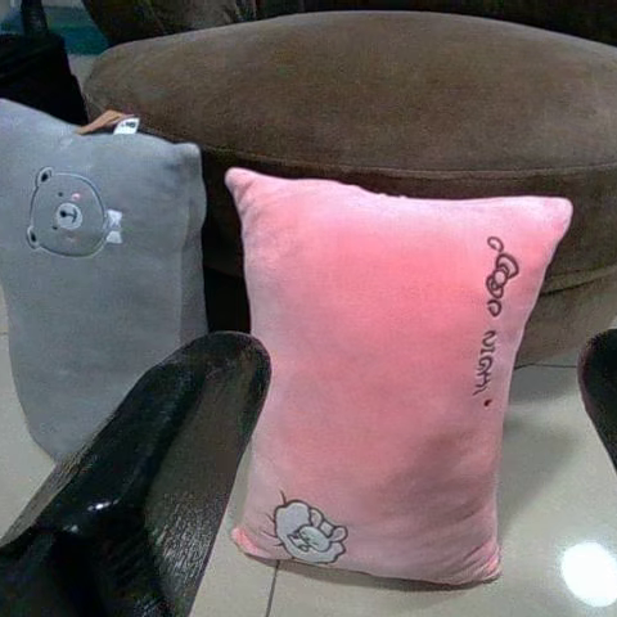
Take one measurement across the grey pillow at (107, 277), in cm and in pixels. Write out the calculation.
Actual size ≈ 19.3 cm
Endpoints: (0, 279), (201, 277)
Size in the image = √((201 - 0)² + (279 - 277)²) = 201 px
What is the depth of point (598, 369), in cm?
9.7
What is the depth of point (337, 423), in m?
0.45
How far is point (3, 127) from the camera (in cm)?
52.6
